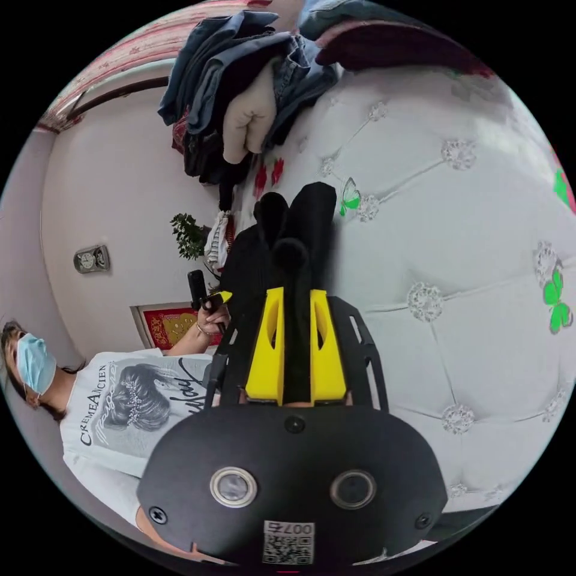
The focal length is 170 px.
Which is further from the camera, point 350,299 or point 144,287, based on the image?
point 144,287

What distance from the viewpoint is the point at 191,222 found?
1202mm

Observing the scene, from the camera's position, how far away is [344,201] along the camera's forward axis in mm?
214

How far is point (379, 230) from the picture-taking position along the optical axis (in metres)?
0.170

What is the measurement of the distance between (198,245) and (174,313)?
1286 mm

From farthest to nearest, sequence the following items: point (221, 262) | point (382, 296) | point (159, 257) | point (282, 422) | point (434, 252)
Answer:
point (159, 257) → point (221, 262) → point (382, 296) → point (434, 252) → point (282, 422)

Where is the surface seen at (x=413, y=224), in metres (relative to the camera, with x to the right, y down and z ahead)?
(0.124, -0.069, 0.133)

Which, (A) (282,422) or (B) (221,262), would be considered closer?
(A) (282,422)

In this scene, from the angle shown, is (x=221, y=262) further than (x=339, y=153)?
Yes

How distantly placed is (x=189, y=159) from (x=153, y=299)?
5.666ft

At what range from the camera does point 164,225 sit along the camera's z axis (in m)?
1.408

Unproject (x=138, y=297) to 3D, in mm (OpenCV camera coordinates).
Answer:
(-1801, 49, 1526)

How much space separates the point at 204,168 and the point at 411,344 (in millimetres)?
982

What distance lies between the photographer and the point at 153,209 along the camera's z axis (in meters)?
1.285

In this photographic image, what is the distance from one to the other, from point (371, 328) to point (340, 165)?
0.241 m

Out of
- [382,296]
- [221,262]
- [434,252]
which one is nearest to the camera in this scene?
[434,252]

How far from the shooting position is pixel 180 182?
1298 millimetres

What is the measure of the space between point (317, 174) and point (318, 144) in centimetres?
6.9

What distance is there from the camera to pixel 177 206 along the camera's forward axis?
1.393m

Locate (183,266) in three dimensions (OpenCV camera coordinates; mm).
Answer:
(-1199, -298, 1671)

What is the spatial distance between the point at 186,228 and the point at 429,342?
1.586 metres

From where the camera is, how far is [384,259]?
0.168 m

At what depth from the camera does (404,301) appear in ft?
0.482
